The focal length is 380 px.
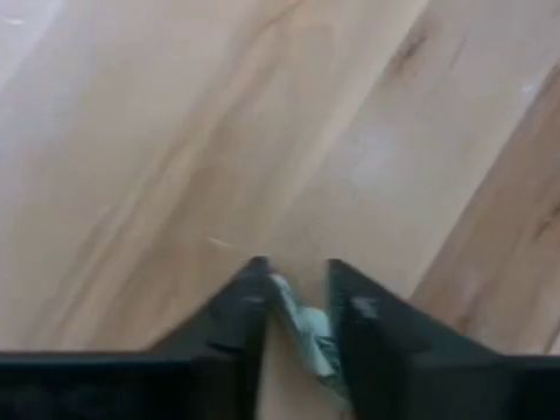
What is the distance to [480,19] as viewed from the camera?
111 millimetres

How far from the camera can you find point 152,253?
9.8 centimetres

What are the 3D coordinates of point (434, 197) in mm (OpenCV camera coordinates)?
(43, -3, 106)

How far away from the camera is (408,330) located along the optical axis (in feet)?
0.220

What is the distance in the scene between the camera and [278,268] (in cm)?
10.1

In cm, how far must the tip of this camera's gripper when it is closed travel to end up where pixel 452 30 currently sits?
8.4

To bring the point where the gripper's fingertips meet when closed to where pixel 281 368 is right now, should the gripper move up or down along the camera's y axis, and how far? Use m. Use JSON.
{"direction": "down", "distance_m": 0.020}

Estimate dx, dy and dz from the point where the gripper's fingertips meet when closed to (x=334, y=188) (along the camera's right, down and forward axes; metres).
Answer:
(0.008, -0.026, -0.006)

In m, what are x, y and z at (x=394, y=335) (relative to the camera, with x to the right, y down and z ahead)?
(0.020, 0.022, 0.066)

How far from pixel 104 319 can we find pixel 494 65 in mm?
129

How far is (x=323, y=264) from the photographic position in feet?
0.335

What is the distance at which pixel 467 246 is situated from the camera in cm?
10.6

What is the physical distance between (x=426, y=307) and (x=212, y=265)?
5.9 centimetres

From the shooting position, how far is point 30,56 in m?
0.098

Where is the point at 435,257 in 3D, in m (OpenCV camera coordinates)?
(0.043, 0.013, 0.105)

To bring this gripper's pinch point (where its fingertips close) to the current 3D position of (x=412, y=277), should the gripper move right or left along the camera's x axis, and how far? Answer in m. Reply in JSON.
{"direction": "right", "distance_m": 0.030}

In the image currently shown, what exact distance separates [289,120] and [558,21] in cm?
8.5

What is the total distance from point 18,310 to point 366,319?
0.286ft

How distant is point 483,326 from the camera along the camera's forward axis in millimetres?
105

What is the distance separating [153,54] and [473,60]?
0.090 m

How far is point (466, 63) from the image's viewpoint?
11.0 cm

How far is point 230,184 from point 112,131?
0.035m
